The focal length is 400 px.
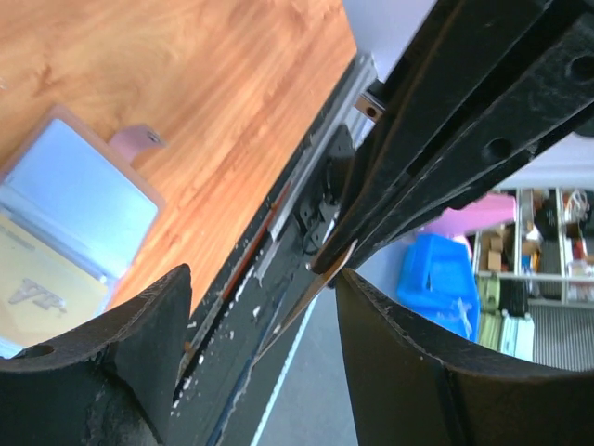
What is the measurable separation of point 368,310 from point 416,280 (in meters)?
0.728

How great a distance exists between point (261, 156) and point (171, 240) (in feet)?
0.504

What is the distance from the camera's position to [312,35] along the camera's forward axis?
0.542 m

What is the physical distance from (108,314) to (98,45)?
246 millimetres

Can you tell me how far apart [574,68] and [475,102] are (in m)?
0.029

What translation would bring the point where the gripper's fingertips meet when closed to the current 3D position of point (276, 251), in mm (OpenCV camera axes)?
(-12, 13, 303)

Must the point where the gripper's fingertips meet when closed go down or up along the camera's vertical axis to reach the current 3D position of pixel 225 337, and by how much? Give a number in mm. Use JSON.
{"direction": "down", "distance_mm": 89}

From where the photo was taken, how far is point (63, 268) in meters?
0.233

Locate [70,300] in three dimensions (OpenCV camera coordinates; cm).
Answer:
(-14.0, 4.8, 23.6)

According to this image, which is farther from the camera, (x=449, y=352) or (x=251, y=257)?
(x=251, y=257)

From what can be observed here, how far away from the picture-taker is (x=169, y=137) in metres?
0.321

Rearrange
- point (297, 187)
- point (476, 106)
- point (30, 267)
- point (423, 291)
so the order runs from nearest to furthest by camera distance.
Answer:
point (476, 106) < point (30, 267) < point (297, 187) < point (423, 291)

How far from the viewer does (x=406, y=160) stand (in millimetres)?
153

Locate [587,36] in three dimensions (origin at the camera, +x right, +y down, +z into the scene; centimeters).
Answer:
(8.4, -5.4, 12.2)

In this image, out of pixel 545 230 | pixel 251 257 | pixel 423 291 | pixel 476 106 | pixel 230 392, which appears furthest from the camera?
pixel 545 230

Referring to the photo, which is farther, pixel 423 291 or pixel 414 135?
pixel 423 291

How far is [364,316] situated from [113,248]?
8.35 inches

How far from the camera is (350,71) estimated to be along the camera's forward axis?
0.654 meters

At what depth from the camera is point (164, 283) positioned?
0.115 m

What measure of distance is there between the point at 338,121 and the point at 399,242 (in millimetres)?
332

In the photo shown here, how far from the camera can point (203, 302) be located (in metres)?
0.351

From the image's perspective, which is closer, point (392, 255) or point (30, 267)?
point (30, 267)

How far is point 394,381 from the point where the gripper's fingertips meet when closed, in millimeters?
74

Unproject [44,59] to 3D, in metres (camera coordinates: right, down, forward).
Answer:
(-0.156, -0.101, 0.236)

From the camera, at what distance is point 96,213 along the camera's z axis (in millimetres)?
254

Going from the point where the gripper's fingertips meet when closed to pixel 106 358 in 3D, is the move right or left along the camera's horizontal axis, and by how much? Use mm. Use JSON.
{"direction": "left", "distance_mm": 20}

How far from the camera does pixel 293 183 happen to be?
1.603 feet
